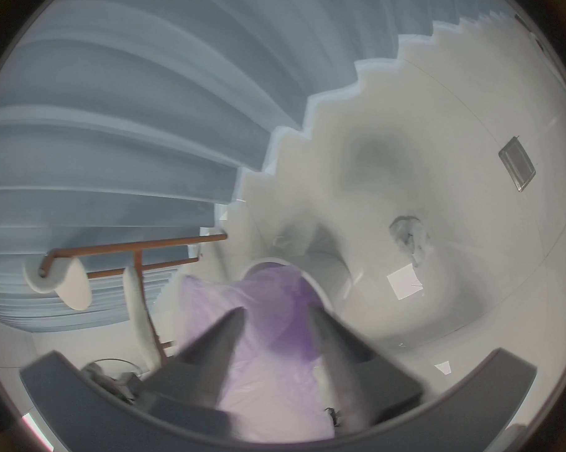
Work out how far the surface at (142, 315) is from the camera's viewpoint. Round it.
Answer: Approx. 12 inches
what depth is the surface at (141, 217) at
Round it.
Answer: Approx. 18 inches
I'd like to know how much farther the surface at (214, 220) is than the surface at (289, 185) from where the camera is. Round it.
Answer: Approx. 8 inches
Quick sanity check: the surface at (396, 332) more than 10 inches out from the camera?
Answer: Yep
What's the depth to the surface at (357, 325)? Round it.
Answer: Approx. 16 inches
How far from the surface at (357, 325) is the surface at (289, 185)? Round it.
Answer: Approx. 19 inches
